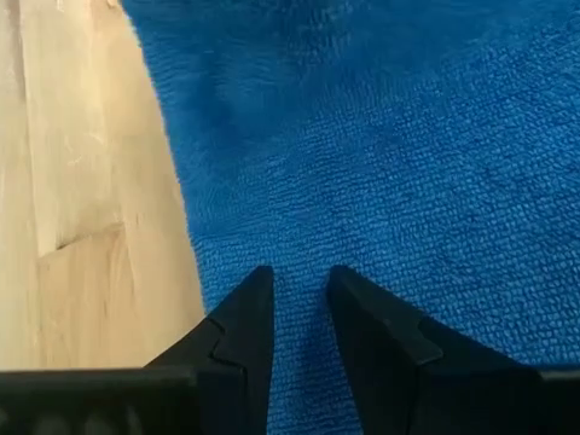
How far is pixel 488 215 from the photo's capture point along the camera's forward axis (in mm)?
102

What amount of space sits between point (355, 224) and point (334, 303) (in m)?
0.023

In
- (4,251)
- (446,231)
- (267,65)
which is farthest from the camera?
(4,251)

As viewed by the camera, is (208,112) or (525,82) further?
(208,112)

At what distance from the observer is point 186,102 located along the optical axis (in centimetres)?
13.0

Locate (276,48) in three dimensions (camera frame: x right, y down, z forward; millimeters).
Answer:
(-5, -55, 127)

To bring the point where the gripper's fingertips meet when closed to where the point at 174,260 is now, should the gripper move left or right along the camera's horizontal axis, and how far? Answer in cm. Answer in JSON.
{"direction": "left", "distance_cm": 4.3}

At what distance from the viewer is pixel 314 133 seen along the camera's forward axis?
0.119 m

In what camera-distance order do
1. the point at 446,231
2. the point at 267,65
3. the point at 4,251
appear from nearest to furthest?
the point at 446,231, the point at 267,65, the point at 4,251

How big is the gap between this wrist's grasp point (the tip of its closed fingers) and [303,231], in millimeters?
15

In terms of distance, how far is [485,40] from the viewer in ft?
0.361

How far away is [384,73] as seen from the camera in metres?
0.117

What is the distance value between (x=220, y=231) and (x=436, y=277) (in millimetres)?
62

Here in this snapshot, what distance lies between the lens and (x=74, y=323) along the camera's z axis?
13.3 cm

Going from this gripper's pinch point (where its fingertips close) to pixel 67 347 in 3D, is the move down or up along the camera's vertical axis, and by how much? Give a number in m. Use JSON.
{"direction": "down", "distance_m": 0.027}

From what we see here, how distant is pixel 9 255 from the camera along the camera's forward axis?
150mm

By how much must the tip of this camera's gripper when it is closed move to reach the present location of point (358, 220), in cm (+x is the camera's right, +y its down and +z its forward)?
(1.3, -1.7, 0.0)

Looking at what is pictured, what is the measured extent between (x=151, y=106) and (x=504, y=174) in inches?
4.58

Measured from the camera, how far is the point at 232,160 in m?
0.123

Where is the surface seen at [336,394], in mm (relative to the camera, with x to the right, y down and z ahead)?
(12, 45, 100)

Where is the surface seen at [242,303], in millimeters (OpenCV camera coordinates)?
(-10, 17, 79)

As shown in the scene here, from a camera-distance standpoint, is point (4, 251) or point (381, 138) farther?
point (4, 251)

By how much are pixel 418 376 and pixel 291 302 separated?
0.050m

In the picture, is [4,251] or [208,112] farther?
[4,251]

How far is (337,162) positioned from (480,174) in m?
0.038

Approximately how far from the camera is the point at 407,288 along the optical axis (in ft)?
0.338

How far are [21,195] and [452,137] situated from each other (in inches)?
6.32
